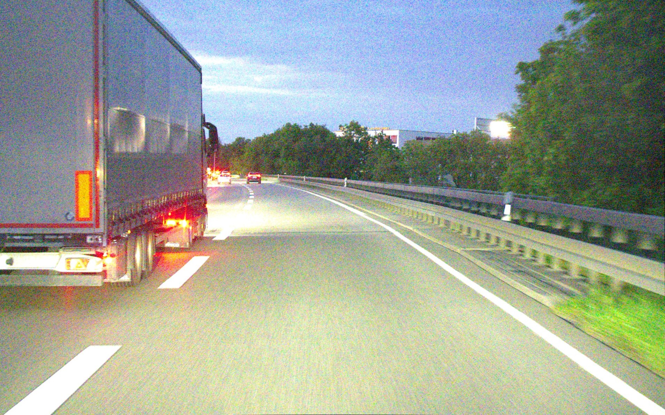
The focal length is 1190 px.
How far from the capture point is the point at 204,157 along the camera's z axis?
25.0 metres

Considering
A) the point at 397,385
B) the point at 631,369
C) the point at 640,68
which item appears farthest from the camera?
the point at 640,68

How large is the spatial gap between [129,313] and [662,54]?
17941 mm

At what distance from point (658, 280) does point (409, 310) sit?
3045 millimetres

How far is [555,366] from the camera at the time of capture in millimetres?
9794

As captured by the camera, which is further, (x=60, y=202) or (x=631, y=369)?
(x=60, y=202)

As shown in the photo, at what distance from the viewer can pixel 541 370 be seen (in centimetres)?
961

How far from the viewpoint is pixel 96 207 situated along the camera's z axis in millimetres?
12327

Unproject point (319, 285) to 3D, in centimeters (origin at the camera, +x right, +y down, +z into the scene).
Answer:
(-15, 116, 1673)

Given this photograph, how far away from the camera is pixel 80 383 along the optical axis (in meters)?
8.88

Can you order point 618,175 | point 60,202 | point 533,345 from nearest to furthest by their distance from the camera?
point 533,345
point 60,202
point 618,175

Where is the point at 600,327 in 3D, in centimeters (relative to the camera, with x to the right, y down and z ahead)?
(273, 125, 1201)

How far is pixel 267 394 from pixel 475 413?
1513mm

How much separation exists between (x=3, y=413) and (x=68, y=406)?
48cm

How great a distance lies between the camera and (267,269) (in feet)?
63.9

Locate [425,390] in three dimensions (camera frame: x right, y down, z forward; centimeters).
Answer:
(70, 136, 865)

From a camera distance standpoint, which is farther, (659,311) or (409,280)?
(409,280)

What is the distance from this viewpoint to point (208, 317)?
12938 mm

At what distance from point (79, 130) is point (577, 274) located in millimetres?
8765

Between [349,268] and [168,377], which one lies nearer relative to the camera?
[168,377]

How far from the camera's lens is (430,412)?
7.84 metres

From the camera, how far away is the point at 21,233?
12.2 m

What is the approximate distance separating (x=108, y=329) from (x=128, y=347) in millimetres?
1307
